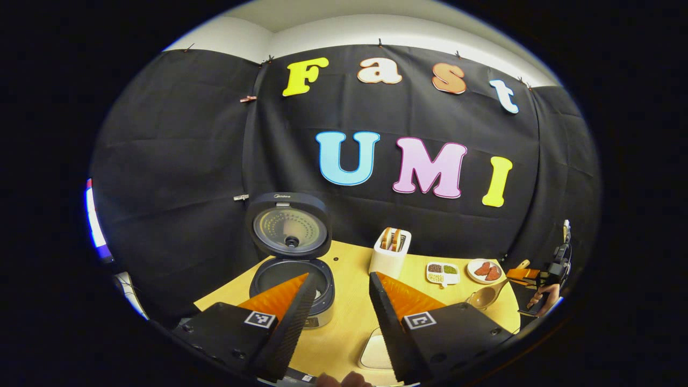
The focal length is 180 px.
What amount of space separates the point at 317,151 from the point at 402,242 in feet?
2.172

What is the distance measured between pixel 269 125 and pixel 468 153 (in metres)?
1.101

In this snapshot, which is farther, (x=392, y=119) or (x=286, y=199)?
(x=392, y=119)

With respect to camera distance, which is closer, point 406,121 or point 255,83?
point 406,121

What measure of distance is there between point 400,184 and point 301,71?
0.973 meters

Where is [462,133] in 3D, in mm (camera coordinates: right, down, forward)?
(551, -344, 624)

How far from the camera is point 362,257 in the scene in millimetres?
767

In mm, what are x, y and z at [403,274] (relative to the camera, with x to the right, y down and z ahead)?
(242, 370, 630)

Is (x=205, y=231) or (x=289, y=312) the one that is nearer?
(x=289, y=312)

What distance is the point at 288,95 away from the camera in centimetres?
84.2

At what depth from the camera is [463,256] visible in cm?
75.5

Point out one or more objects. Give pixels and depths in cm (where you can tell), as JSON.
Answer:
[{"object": "wooden spoon", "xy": [486, 294]}, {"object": "rice cooker", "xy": [273, 277], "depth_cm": 43.6}, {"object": "yellow table", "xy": [349, 322], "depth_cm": 38.5}, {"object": "white plate", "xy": [484, 270]}, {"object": "white toaster", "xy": [391, 252], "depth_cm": 56.0}]

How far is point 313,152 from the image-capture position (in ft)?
2.956

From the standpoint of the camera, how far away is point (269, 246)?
18.33 inches

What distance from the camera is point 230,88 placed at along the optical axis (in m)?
0.679

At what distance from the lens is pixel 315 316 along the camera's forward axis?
0.999 feet

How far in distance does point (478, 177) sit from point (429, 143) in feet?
1.006

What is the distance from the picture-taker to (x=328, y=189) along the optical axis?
927mm
